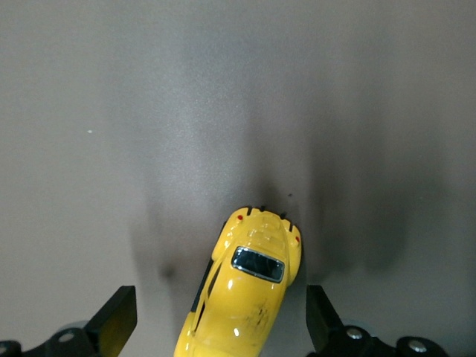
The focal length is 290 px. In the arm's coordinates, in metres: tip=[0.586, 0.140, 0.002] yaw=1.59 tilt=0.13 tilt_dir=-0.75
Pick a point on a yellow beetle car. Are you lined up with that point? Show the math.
Yellow beetle car: at (255, 260)
Where the gripper would land: (222, 290)
Gap right in the picture ≈ 0.020 m
Gap up in the picture ≈ 0.032 m
Picture right, in the arm's axes = (cos(yaw), sin(yaw)) = (cos(1.59), sin(1.59)) = (-0.019, 1.000)
Picture up, in the arm's axes = (-sin(yaw), cos(yaw)) = (-1.000, -0.019)
Move = gap right × picture right + gap up × picture up = 0.020 × (-0.019, 1.000) + 0.032 × (-1.000, -0.019) = (-0.032, 0.019) m
New position = tip + move = (0.586, 0.140) + (-0.032, 0.019) = (0.554, 0.159) m
Length of the move = √((-0.032)² + 0.019²) = 0.037 m
Lined up (within 0.02 m)? 0.037 ≥ 0.02, so no
